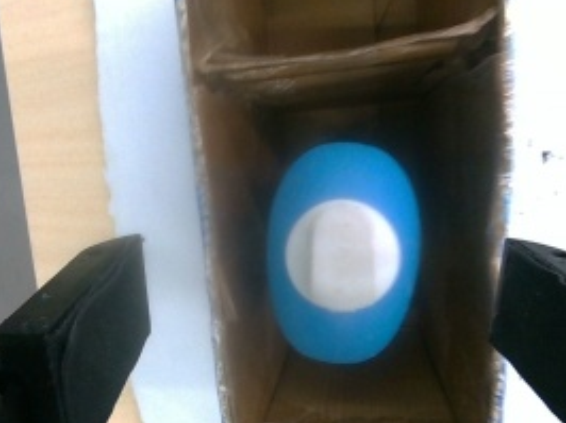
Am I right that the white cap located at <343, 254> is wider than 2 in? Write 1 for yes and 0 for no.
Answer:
0
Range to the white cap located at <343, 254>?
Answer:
141 mm
